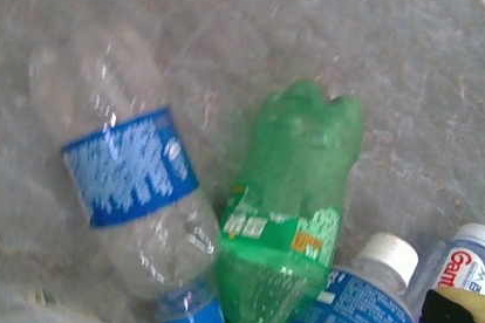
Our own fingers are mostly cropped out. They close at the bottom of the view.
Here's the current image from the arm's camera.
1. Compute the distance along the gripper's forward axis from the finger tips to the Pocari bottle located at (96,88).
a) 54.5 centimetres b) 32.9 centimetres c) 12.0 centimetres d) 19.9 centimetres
c
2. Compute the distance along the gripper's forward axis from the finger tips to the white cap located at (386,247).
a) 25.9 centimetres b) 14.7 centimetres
b
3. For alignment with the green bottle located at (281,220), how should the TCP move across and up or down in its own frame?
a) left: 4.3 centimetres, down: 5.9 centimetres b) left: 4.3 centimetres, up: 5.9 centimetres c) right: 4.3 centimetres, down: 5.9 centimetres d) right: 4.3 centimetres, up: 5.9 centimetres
c
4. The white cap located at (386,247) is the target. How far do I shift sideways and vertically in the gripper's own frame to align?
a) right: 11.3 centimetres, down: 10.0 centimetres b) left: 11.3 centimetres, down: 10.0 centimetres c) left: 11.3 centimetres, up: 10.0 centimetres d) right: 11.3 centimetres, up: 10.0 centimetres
a
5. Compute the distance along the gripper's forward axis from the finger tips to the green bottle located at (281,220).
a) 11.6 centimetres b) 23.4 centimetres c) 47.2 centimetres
a
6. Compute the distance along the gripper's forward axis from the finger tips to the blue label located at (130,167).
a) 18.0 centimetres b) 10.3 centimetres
b
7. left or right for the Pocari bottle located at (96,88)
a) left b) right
a
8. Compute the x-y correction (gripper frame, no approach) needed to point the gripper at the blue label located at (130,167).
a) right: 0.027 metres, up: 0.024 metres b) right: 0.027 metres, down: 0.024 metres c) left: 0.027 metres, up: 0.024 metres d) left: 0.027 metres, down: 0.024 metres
d
